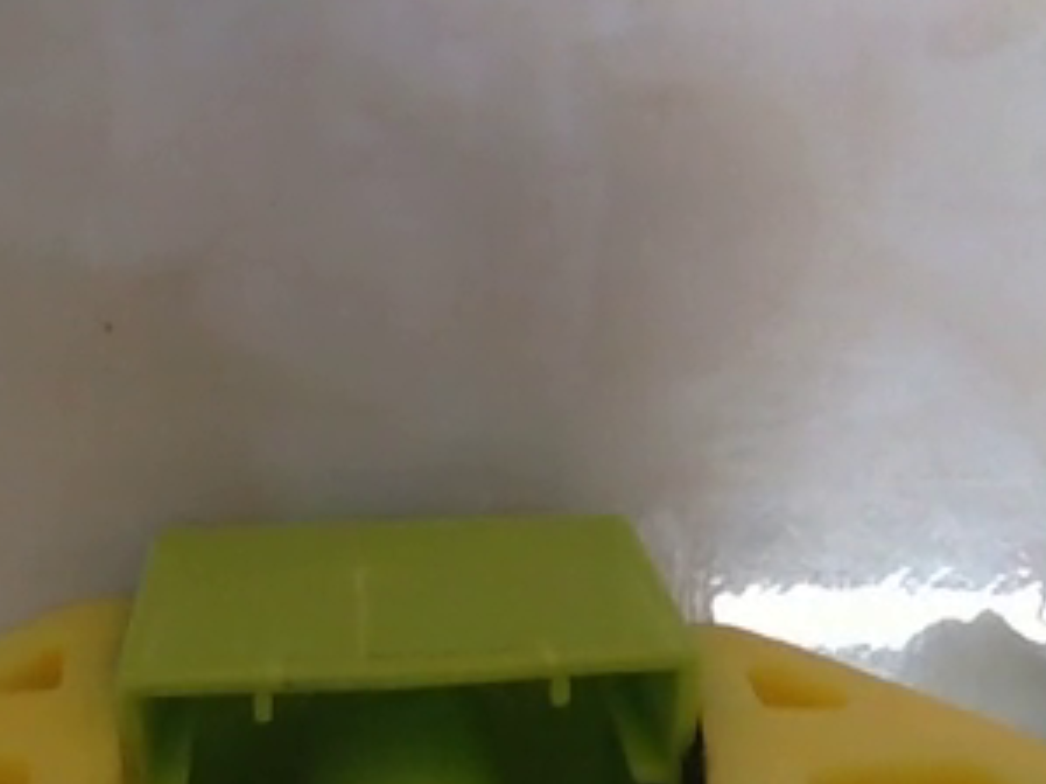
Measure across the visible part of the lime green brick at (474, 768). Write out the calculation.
Actual size ≈ 2.8 cm
Opposite edges: (127, 768), (680, 768)
Size in the image = 680 - 127 = 553 px
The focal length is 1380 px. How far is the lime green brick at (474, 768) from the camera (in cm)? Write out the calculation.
Depth = focal length × actual size / size in the image = 1380 × 2.8 / 553 = 7.0 cm
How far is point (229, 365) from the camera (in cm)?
9.4
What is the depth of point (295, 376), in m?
0.095
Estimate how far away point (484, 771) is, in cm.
7.6
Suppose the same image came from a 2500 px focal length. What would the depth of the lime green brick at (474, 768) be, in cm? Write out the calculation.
Depth = focal length × actual size / size in the image = 2500 × 2.8 / 553 = 12.7 cm
